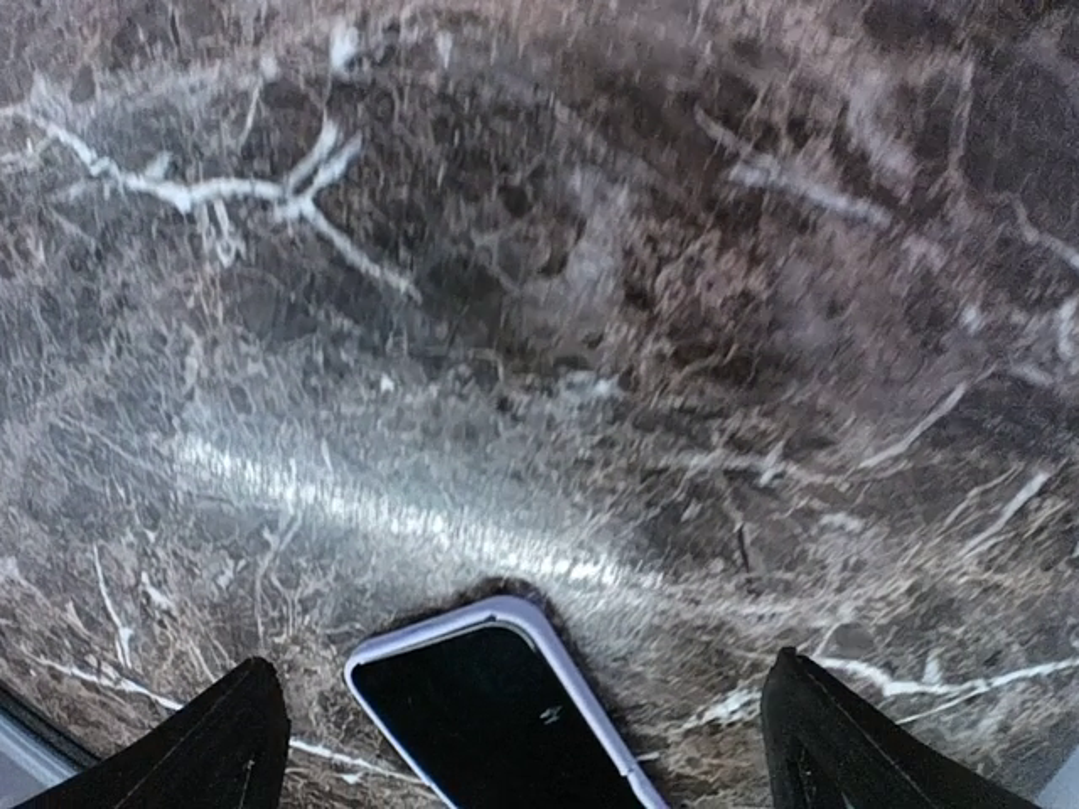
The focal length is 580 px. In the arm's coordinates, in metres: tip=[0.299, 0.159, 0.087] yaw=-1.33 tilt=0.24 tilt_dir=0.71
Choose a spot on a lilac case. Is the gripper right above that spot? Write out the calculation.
Lilac case: at (508, 610)
Where the gripper would land: (554, 527)
Gap right in the image ≈ -0.013 m
Gap up in the image ≈ -0.026 m
Image right, in the arm's axes = (cos(yaw), sin(yaw)) = (cos(-1.33), sin(-1.33)) = (0.238, -0.971)
Image up, in the arm's axes = (-sin(yaw), cos(yaw)) = (0.971, 0.238)
Move = gap right * image right + gap up * image up = -0.013 * (0.238, -0.971) + (-0.026) * (0.971, 0.238) = (-0.028, 0.006) m
New position = tip + move = (0.299, 0.159) + (-0.028, 0.006) = (0.271, 0.165) m
Distance to move = sqrt((-0.028)^2 + 0.006^2) = 0.029 m
Lined up (within 0.02 m)? 0.029 >= 0.02, so no
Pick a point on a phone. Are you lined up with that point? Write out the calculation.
Phone: at (474, 690)
Where the gripper would land: (554, 527)
Gap right in the image ≈ -0.025 m
Gap up in the image ≈ -0.058 m
Image right, in the arm's axes = (cos(yaw), sin(yaw)) = (cos(-1.33), sin(-1.33)) = (0.238, -0.971)
Image up, in the arm's axes = (-sin(yaw), cos(yaw)) = (0.971, 0.238)
Move = gap right * image right + gap up * image up = -0.025 * (0.238, -0.971) + (-0.058) * (0.971, 0.238) = (-0.062, 0.010) m
New position = tip + move = (0.299, 0.159) + (-0.062, 0.010) = (0.237, 0.169) m
Distance to move = sqrt((-0.062)^2 + 0.010^2) = 0.063 m
Lined up (within 0.02 m)? 0.063 >= 0.02, so no
